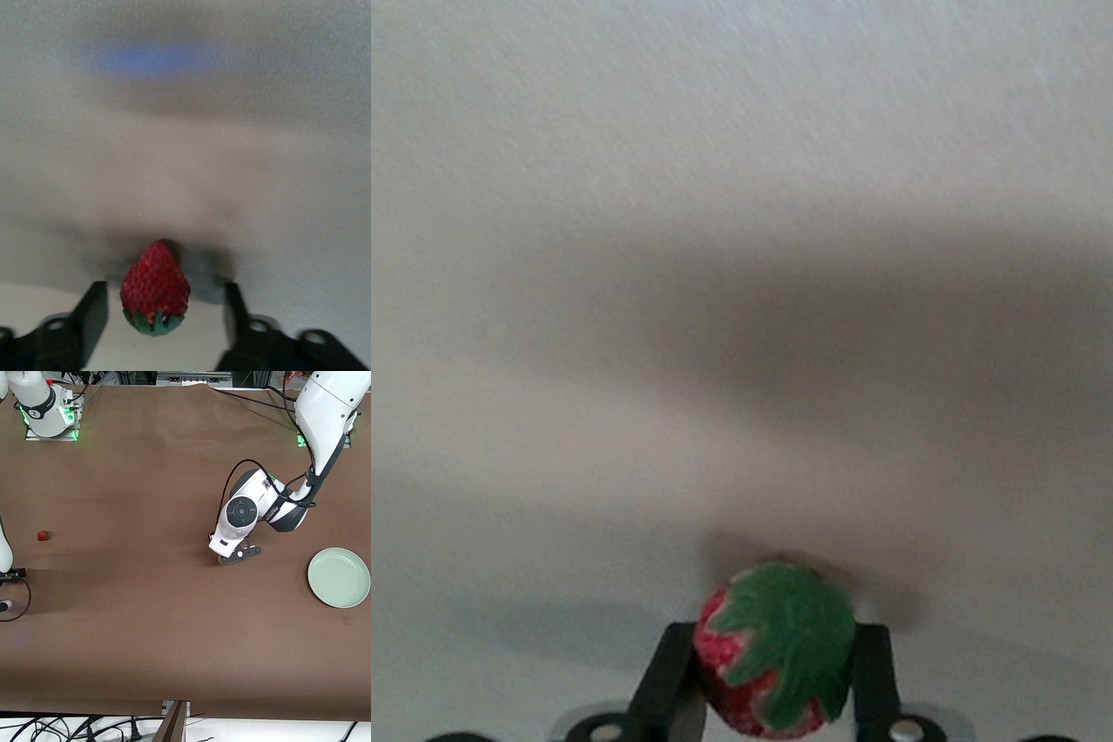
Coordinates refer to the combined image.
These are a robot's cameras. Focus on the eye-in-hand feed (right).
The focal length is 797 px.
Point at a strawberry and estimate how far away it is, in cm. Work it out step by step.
Position in the image: (773, 654)
Opposite edges: (761, 739), (784, 560)
Apparent size = √((784 − 761)² + (739 − 560)²) = 180 px
Physical size ≈ 3.1 cm
Distance from the camera = focal length × physical size / apparent size = 797 × 3.1 / 180 = 13.7 cm
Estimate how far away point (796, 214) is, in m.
0.136
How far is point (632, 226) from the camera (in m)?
0.139
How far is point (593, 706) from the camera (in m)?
0.170
